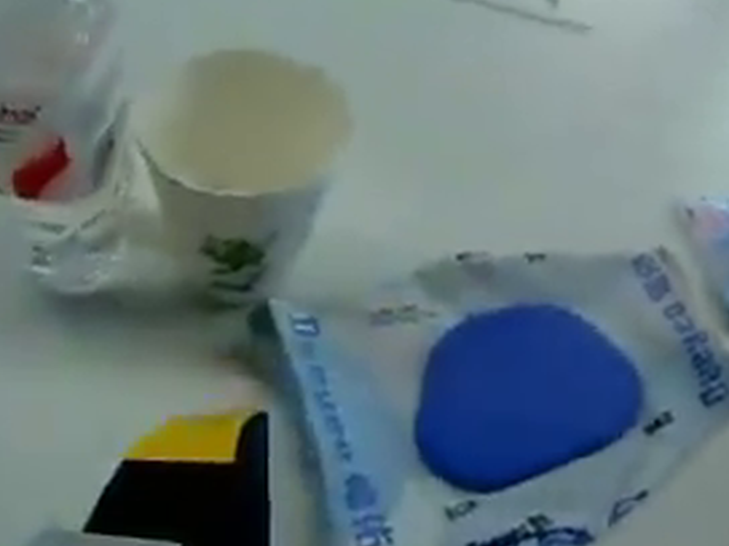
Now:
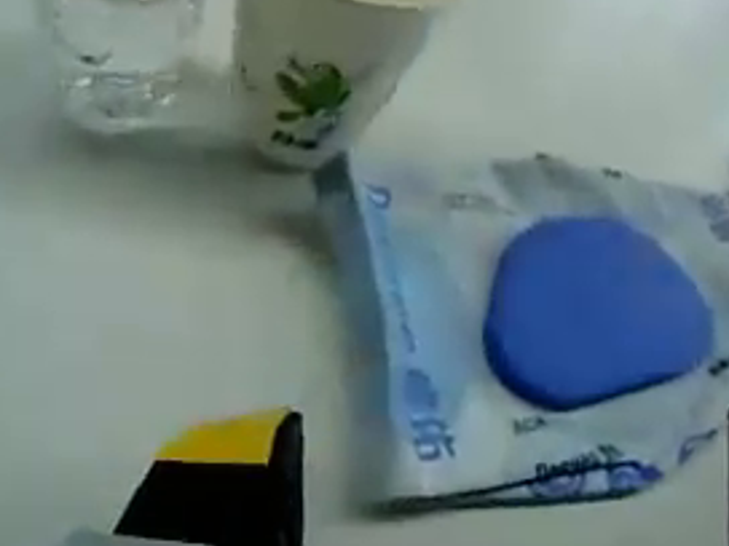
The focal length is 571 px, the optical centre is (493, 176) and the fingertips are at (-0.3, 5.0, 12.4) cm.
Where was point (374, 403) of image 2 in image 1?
[318, 508]
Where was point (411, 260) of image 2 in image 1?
[342, 378]
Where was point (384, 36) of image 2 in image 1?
[277, 209]
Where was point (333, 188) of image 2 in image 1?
[264, 331]
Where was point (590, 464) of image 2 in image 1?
[521, 535]
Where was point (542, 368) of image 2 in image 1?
[472, 455]
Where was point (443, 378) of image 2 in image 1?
[380, 478]
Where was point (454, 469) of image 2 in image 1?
out of view
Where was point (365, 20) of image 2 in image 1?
[255, 204]
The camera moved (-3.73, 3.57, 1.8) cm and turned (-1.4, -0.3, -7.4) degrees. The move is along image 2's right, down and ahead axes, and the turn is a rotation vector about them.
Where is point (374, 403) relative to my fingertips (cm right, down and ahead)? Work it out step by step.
Same point in image 1: (318, 508)
Lens distortion: too large to triangulate
Depth by eye ≈ 15.7 cm
Right of the camera ≈ -3.5 cm
Down from the camera ≈ 6.7 cm
From the fingertips = (right, down, depth) − fingertips = (-3.5, 6.7, 15.7) − (-0.3, 5.0, 12.4) = (-3.2, 1.7, 3.3) cm
Between the fingers? no
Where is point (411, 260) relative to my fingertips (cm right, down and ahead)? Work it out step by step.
Same point in image 1: (342, 378)
Lens distortion: too large to triangulate
Depth by eye ≈ 18.0 cm
Right of the camera = (x − centre x) × depth ÷ focal length = (411 − 493) × 18.0 ÷ 571 = -2.6 cm
Down from the camera = (y − centre y) × depth ÷ focal length = (260 − 176) × 18.0 ÷ 571 = 2.6 cm
From the fingertips = (right, down, depth) − fingertips = (-2.6, 2.6, 18.0) − (-0.3, 5.0, 12.4) = (-2.3, -2.4, 5.6) cm
Between the fingers? no
